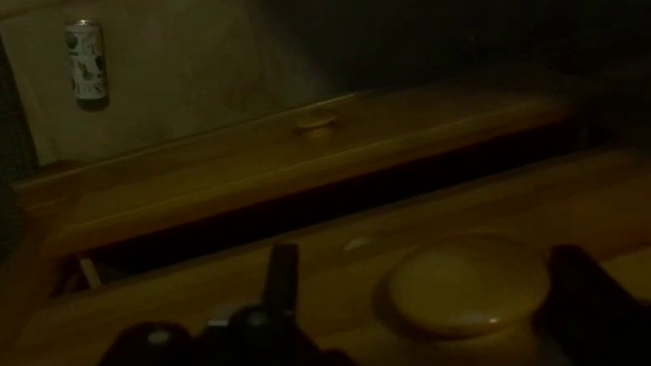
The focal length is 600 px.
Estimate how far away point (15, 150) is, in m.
0.752
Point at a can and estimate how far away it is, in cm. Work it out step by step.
Position in the image: (87, 63)
Opposite edges: (82, 19), (92, 107)
Apparent span = √((92 − 82)² + (107 − 19)²) = 89 px
True span ≈ 10.5 cm
Distance from the camera = focal length × true span / apparent span = 600 × 10.5 / 89 = 70.8 cm
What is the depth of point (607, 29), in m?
0.786
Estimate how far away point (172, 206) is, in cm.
53.1
